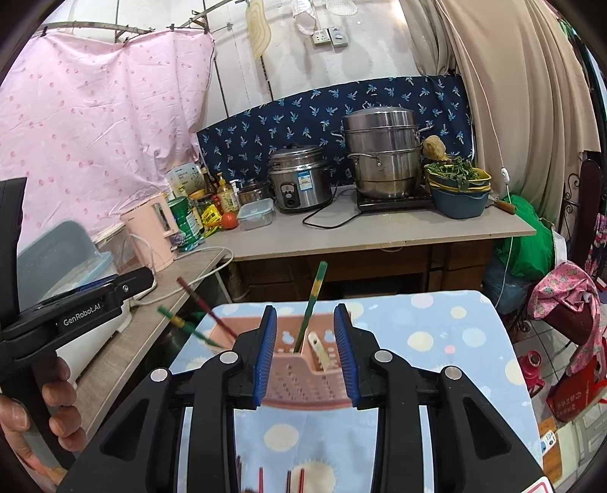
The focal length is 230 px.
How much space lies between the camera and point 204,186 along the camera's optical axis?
4.053ft

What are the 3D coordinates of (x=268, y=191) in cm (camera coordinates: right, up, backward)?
(-18.5, 31.6, -114.1)

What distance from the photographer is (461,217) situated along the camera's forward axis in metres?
0.65

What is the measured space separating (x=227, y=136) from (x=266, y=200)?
19.39 inches

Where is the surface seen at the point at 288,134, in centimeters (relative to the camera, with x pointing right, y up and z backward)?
(-8.4, 60.4, -107.0)

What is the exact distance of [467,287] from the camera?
30.77 inches

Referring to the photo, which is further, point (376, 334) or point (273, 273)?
point (273, 273)

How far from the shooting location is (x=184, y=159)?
3.652 ft

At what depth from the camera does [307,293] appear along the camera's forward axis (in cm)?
93.1

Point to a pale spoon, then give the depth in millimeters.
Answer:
(321,355), 298 millimeters

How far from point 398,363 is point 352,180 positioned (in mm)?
1226

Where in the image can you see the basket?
(307,383)

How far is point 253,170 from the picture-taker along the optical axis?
1228mm

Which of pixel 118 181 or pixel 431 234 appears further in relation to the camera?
pixel 118 181

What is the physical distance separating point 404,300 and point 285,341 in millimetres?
278

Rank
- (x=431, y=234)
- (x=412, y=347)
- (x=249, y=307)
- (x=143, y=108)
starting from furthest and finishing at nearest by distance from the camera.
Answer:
(x=143, y=108)
(x=431, y=234)
(x=249, y=307)
(x=412, y=347)

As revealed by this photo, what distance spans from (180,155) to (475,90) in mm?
1502

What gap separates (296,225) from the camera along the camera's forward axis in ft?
2.85

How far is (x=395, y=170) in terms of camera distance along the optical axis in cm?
72.7
